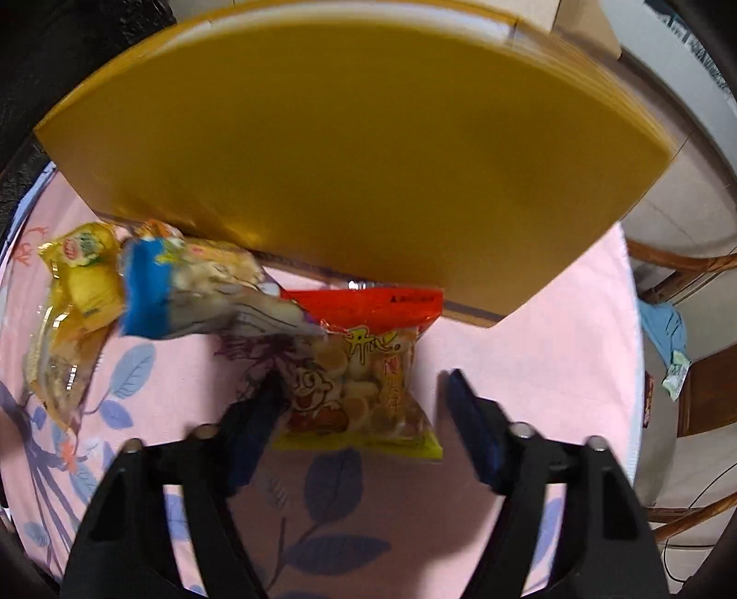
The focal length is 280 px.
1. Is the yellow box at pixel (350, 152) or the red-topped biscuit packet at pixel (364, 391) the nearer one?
yellow box
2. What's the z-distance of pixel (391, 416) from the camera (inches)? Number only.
3.9
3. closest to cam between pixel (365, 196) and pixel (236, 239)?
pixel (365, 196)
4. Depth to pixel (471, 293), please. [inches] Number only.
4.3
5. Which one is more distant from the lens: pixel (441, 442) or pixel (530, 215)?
pixel (441, 442)
